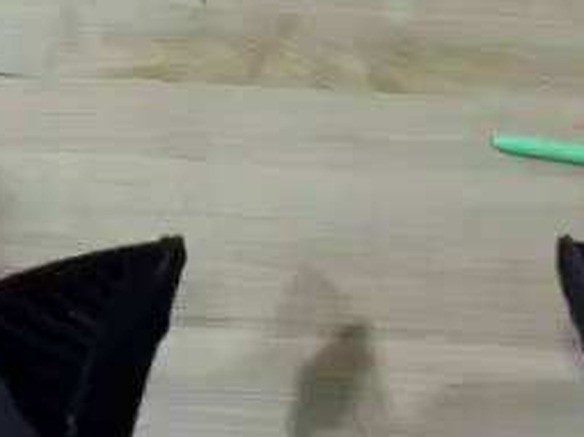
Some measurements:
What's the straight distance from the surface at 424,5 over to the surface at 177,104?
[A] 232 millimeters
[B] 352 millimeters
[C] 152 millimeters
[C]
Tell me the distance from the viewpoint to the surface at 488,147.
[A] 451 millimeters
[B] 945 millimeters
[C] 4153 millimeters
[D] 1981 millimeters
[A]
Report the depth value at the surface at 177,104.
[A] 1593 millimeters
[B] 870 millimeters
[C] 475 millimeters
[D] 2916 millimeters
[C]
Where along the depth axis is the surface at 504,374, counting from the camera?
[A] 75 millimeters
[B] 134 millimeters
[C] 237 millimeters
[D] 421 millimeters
[D]
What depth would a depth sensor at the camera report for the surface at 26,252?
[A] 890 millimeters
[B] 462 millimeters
[B]
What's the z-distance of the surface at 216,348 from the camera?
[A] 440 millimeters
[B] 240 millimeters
[A]
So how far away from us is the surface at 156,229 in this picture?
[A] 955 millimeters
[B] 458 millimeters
[B]
